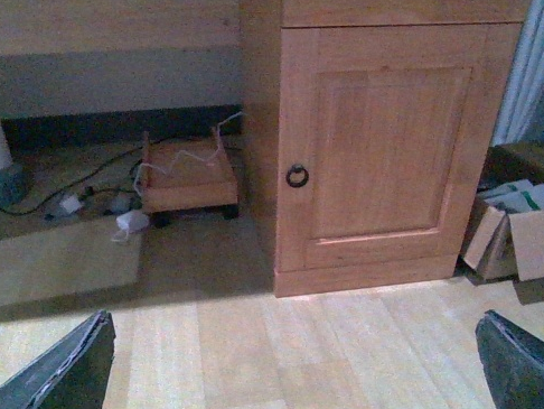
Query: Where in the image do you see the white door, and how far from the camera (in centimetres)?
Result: There isn't a white door in this view.
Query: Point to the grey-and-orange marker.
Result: This image doesn't seem to have a grey-and-orange marker in it.
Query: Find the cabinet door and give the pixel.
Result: <390, 145>
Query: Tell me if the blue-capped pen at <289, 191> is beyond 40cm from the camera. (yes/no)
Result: This image doesn't seem to have a blue-capped pen in it.
